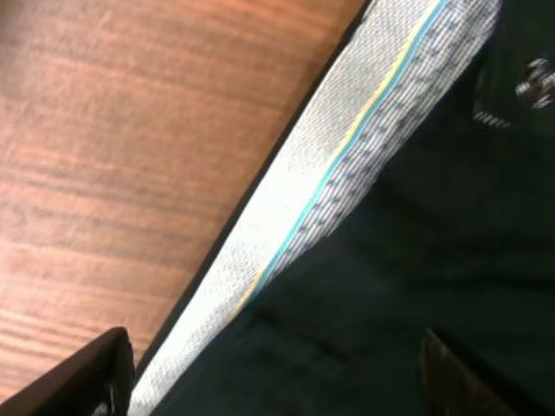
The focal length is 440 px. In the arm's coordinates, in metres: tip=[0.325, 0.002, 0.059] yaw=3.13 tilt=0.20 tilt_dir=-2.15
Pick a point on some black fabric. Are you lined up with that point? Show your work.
Black fabric: at (521, 241)
Where the gripper would land: (257, 235)
Offset right in the image ≈ 0.104 m
Offset up in the image ≈ -0.007 m
Image right, in the arm's axes = (cos(yaw), sin(yaw)) = (cos(3.13), sin(3.13)) = (-1.000, 0.012)
Image up, in the arm's axes = (-sin(yaw), cos(yaw)) = (-0.012, -1.000)
Move = offset right × image right + offset up × image up = 0.104 × (-1.000, 0.012) + (-0.007) × (-0.012, -1.000) = (-0.104, 0.008) m
Target = tip + move = (0.325, 0.002) + (-0.104, 0.008) = (0.221, 0.010) m
Distance to move = √((-0.104)² + 0.008²) = 0.104 m
Lined up (within 0.02 m)? 0.104 ≥ 0.02, so no
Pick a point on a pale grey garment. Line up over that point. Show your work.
Pale grey garment: at (422, 31)
Where the gripper would land: (257, 235)
Offset right in the image ≈ 0.052 m
Offset up in the image ≈ 0.069 m
Image right, in the arm's axes = (cos(yaw), sin(yaw)) = (cos(3.13), sin(3.13)) = (-1.000, 0.012)
Image up, in the arm's axes = (-sin(yaw), cos(yaw)) = (-0.012, -1.000)
Move = offset right × image right + offset up × image up = 0.052 × (-1.000, 0.012) + 0.069 × (-0.012, -1.000) = (-0.053, -0.068) m
Target = tip + move = (0.325, 0.002) + (-0.053, -0.068) = (0.272, -0.066) m
Distance to move = √((-0.053)² + (-0.068)²) = 0.086 m
Already lined up (within 0.02 m)? 0.086 ≥ 0.02, so no
